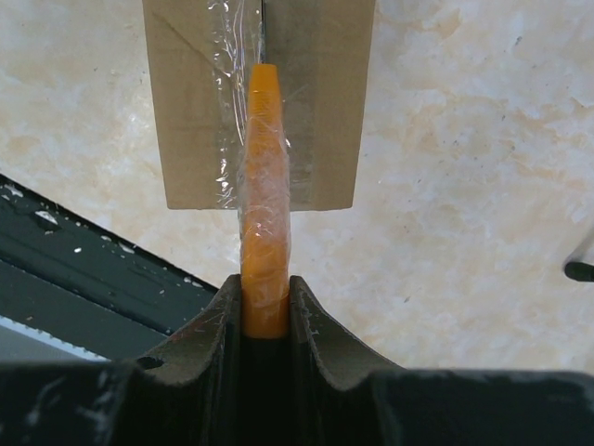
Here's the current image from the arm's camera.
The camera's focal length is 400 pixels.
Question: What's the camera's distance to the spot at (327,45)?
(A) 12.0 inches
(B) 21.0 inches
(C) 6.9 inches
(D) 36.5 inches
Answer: (C) 6.9 inches

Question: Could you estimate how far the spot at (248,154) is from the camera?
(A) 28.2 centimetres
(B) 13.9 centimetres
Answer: (B) 13.9 centimetres

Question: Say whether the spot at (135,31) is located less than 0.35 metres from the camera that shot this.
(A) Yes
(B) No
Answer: (A) Yes

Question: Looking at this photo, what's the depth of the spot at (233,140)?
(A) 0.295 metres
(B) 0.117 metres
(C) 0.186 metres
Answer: (C) 0.186 metres

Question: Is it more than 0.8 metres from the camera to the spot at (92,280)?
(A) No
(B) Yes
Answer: (A) No

